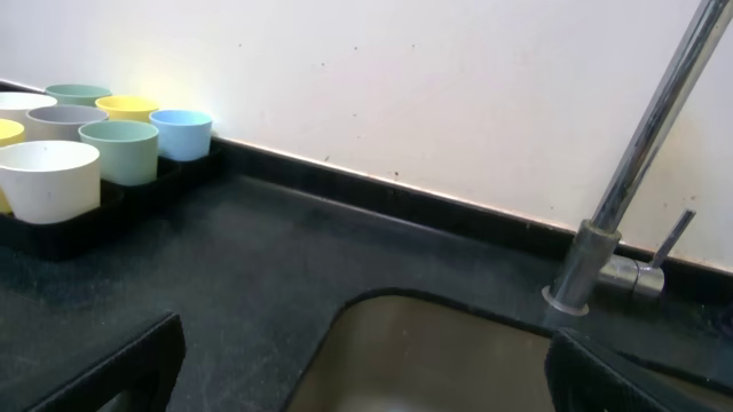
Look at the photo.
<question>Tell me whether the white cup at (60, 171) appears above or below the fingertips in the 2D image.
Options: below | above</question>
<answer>above</answer>
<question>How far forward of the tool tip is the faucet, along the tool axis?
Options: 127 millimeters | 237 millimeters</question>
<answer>237 millimeters</answer>
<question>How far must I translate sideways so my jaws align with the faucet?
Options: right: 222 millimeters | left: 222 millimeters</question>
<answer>right: 222 millimeters</answer>
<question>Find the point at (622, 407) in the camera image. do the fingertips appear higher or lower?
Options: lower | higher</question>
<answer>higher</answer>
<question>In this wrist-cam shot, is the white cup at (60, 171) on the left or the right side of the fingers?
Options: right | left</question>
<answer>left</answer>
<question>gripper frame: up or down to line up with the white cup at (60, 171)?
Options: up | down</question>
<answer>down</answer>
